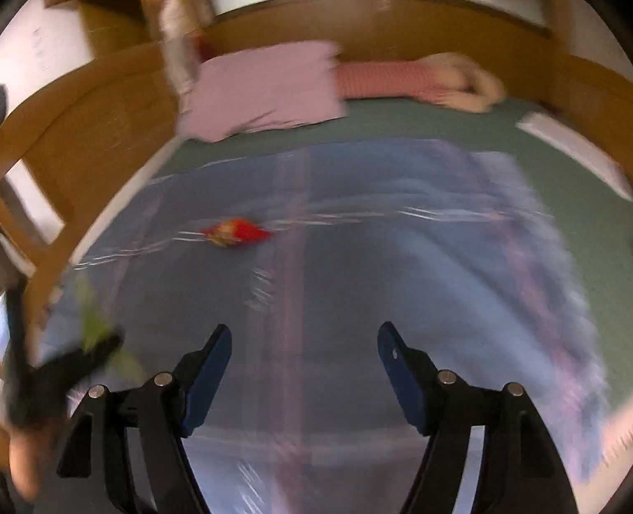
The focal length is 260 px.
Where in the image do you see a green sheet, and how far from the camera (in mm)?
(435, 121), 603 mm

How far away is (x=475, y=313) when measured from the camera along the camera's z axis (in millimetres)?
248

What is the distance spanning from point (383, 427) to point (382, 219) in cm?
27.7

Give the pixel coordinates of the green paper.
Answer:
(92, 324)

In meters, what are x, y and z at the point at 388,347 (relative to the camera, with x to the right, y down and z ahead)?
(0.032, 0.039, 0.103)

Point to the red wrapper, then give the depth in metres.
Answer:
[236,234], 0.363 metres

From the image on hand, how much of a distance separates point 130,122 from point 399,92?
3.076 feet

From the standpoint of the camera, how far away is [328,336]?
26.6 centimetres

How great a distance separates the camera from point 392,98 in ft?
2.564

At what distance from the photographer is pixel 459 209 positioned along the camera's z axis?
1.171 ft

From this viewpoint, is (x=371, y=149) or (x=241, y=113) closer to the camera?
(x=371, y=149)

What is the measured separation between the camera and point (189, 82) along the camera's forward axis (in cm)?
80.6

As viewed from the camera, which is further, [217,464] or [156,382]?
[217,464]

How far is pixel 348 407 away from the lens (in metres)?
0.212

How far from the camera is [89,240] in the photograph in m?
0.484

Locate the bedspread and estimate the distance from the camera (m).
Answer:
(394, 262), 0.314 m

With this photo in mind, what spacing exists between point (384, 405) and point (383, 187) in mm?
339

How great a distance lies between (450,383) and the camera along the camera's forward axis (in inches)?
2.74

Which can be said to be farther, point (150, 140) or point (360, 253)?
point (150, 140)

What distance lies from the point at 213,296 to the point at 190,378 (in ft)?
0.878

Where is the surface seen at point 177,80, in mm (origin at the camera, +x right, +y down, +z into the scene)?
(-569, -746, 759)
